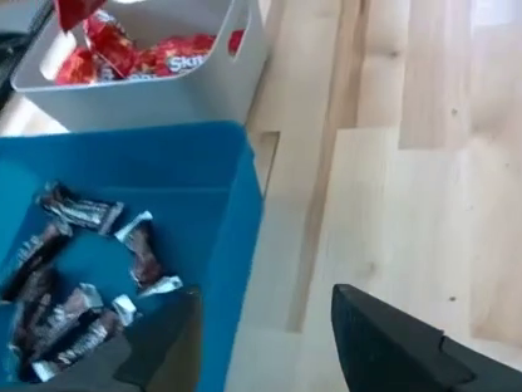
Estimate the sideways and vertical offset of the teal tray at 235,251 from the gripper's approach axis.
0.9 cm to the left, then 3.8 cm down
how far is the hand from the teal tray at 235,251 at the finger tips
12.9 cm
